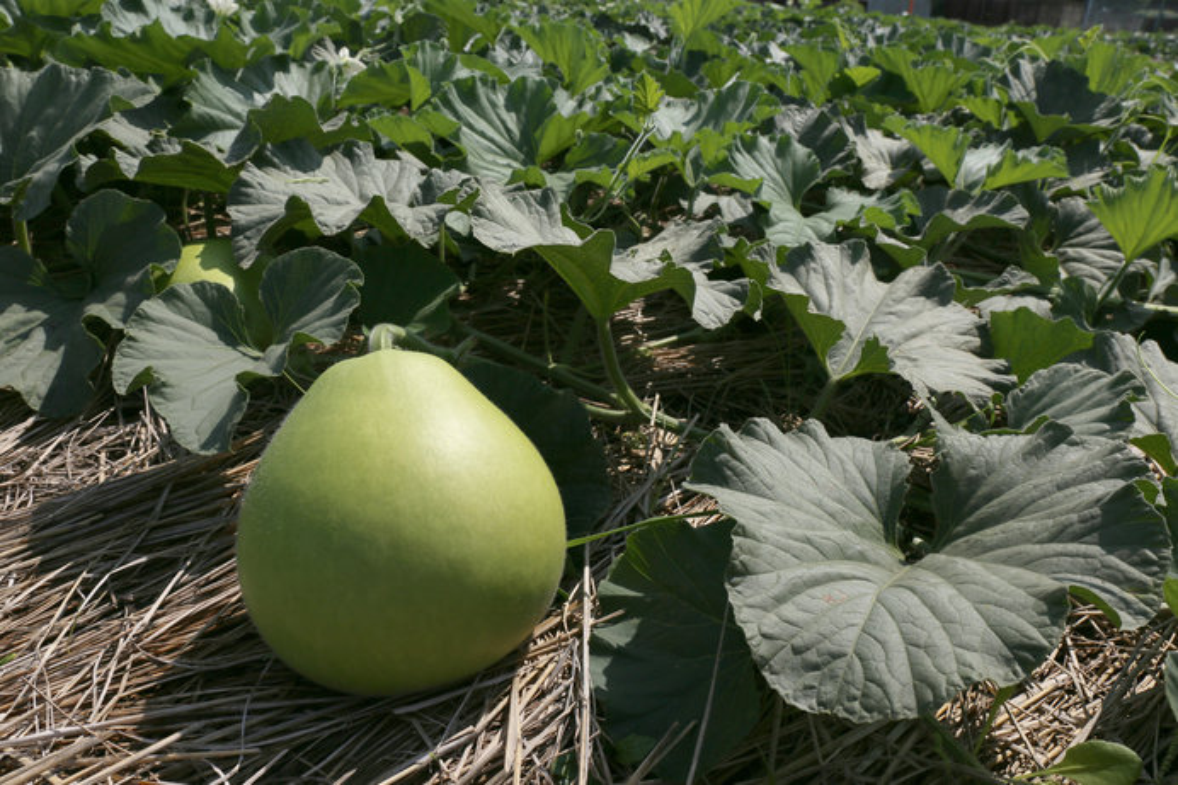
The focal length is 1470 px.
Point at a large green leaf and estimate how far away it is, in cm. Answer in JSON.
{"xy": [938, 583], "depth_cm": 109.1}
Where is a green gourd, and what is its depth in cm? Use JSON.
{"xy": [397, 530], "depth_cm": 109.6}
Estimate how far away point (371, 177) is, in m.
1.518
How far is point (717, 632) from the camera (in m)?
1.172
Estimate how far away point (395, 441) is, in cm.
112.7
